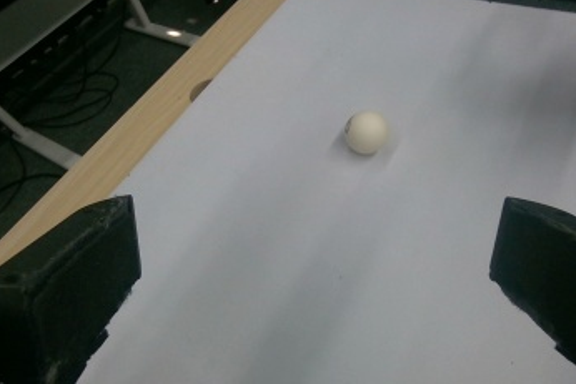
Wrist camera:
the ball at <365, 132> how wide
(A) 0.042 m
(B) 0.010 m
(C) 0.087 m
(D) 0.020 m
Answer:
(A)
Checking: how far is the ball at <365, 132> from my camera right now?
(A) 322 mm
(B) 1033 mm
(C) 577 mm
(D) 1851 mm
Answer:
(A)
